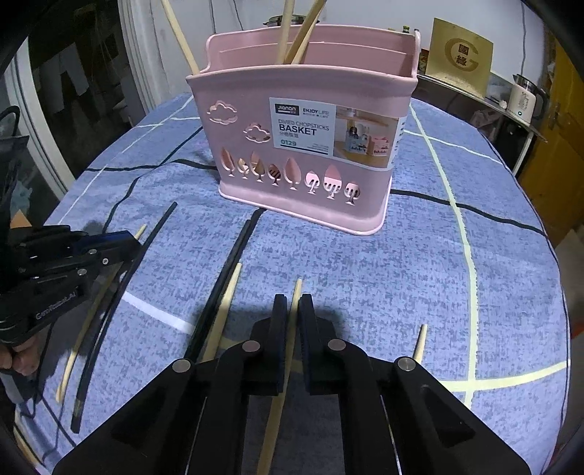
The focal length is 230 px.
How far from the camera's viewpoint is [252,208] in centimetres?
17.4

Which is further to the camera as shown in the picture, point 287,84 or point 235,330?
point 235,330

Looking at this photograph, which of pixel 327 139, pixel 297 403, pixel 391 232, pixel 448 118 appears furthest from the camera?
pixel 448 118

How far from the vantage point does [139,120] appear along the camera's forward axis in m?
1.29

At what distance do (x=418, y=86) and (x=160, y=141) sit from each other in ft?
4.39

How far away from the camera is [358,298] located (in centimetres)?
12.6

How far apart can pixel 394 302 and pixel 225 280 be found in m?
0.11

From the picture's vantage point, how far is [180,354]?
4.38 inches

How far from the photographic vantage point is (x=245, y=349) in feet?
0.25

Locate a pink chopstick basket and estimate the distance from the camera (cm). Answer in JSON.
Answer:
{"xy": [306, 145], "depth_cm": 12.3}

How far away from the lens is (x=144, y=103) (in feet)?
2.83

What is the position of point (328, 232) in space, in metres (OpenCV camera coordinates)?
(0.027, -0.009, 0.156)

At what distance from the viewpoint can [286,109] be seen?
0.11m

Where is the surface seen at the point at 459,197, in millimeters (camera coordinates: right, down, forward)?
(168, -47, 173)

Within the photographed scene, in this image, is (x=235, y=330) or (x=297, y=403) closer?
(x=297, y=403)

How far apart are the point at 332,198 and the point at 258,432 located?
0.15 meters

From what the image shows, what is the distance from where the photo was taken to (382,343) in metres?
0.11

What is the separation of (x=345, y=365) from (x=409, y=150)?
253 millimetres

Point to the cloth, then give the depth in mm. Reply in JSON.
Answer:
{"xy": [438, 255], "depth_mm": 137}
